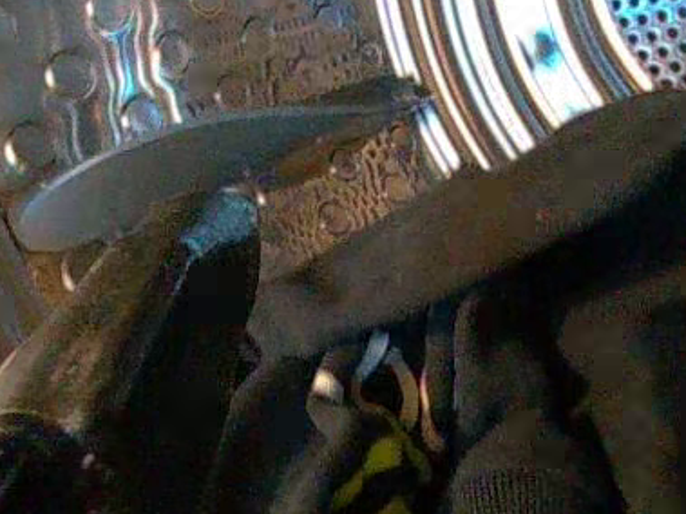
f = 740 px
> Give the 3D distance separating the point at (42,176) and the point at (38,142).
1.5 centimetres
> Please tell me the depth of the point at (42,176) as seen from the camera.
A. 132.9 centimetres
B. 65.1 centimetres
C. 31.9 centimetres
C.
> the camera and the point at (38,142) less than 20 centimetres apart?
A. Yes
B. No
B.
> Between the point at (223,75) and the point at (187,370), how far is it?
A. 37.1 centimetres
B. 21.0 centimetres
A.
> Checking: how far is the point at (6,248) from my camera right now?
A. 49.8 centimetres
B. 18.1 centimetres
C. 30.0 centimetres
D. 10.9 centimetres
C.
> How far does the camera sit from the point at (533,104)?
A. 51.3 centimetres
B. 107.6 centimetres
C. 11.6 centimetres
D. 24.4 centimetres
A.
